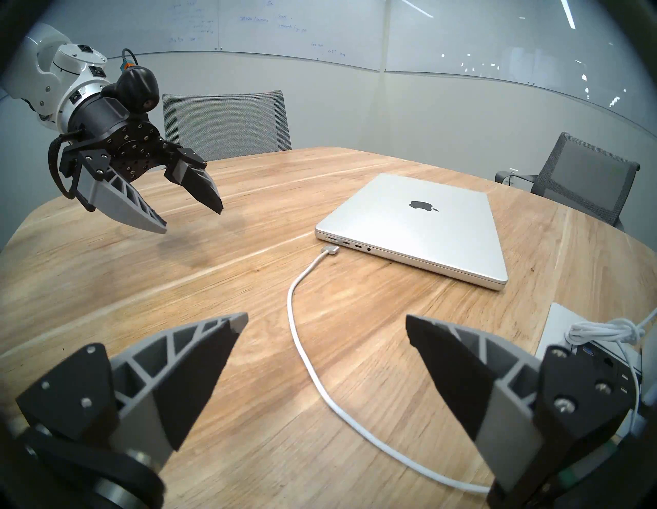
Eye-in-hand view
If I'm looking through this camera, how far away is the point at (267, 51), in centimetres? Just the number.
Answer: 165.0
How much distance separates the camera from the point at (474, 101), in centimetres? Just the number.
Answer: 190.9
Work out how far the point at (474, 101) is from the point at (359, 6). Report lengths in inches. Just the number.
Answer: 53.7
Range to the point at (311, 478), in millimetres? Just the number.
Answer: 110
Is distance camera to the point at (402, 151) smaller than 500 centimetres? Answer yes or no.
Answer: yes
